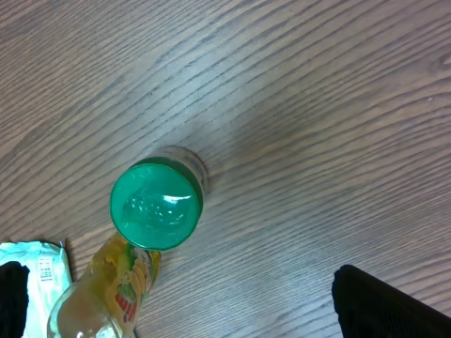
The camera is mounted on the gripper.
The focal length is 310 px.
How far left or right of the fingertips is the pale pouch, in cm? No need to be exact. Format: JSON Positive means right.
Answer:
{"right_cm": -15}
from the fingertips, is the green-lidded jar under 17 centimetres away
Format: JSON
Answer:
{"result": true}
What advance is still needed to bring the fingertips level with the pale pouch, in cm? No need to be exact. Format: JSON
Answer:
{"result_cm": 17}
